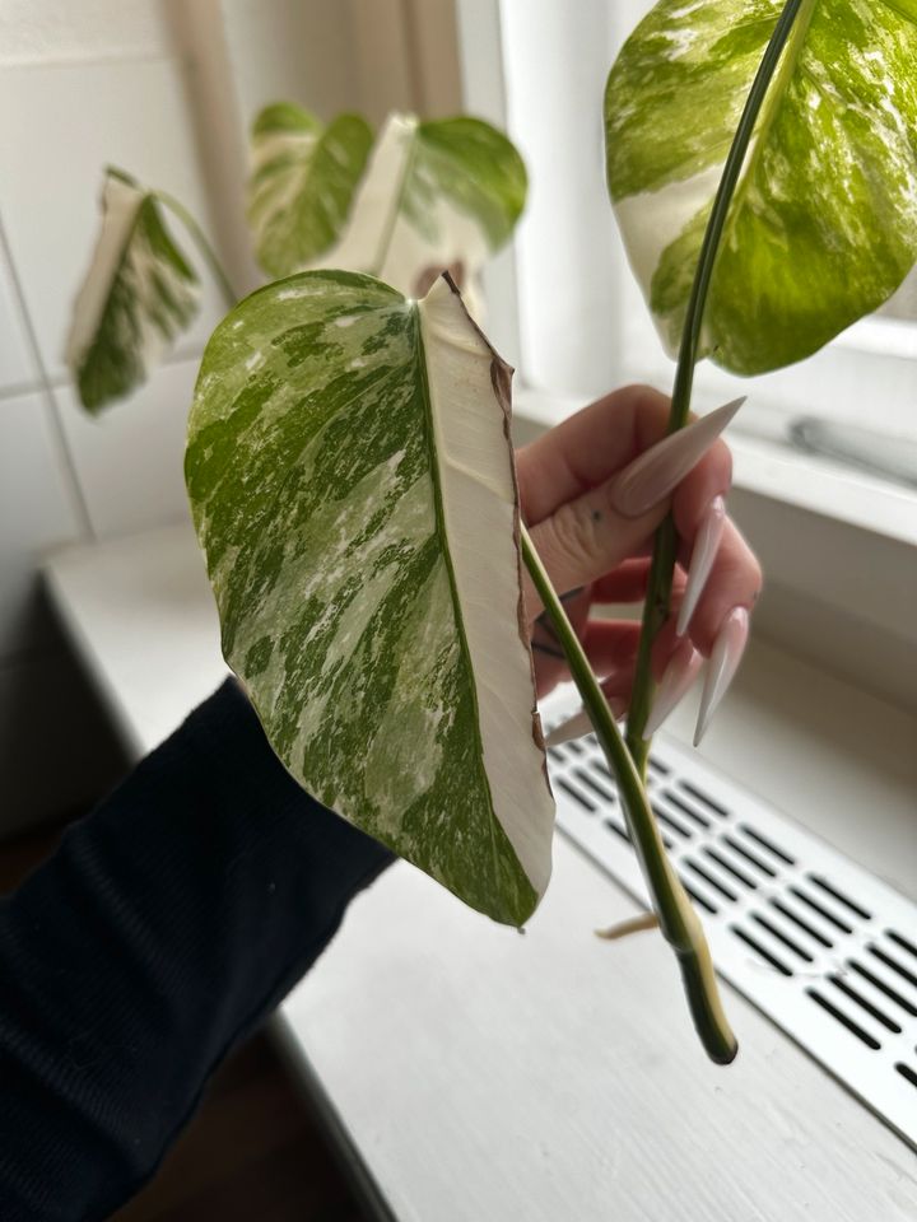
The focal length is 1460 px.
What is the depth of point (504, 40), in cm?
56.0
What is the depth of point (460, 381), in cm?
23.0
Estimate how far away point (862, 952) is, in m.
0.368
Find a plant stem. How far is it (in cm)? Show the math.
Position in the image: (645, 833)
Endpoints: (522, 527), (729, 1062)
Span in the image = sqrt((729 - 522)^2 + (1062 - 527)^2) = 574 px
Physical span: about 11.6 cm
Depth = focal length * physical span / span in the image = 1460 * 11.6 / 574 = 29.5 cm
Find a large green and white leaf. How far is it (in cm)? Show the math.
Position in the image: (378, 572)
Endpoints: (297, 276), (496, 918)
Span in the image = sqrt((496 - 297)^2 + (918 - 276)^2) = 672 px
Physical span: about 10.9 cm
Depth = focal length * physical span / span in the image = 1460 * 10.9 / 672 = 23.7 cm
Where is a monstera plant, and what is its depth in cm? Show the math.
Position in the image: (297, 228)
Endpoints: (75, 308), (515, 152)
Span in the image = sqrt((515 - 75)^2 + (308 - 152)^2) = 467 px
Physical span: about 16.3 cm
Depth = focal length * physical span / span in the image = 1460 * 16.3 / 467 = 51.0 cm
